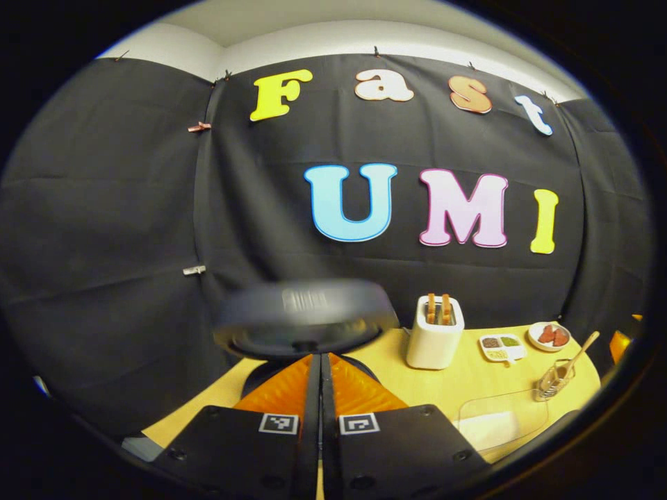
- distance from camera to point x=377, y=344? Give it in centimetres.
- about 65 cm
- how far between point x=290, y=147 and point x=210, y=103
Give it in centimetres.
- about 62 cm
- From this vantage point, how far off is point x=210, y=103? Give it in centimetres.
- about 78 cm
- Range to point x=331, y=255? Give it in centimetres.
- about 82 cm
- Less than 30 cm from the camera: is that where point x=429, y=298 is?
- no
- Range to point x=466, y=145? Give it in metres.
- about 0.62 m
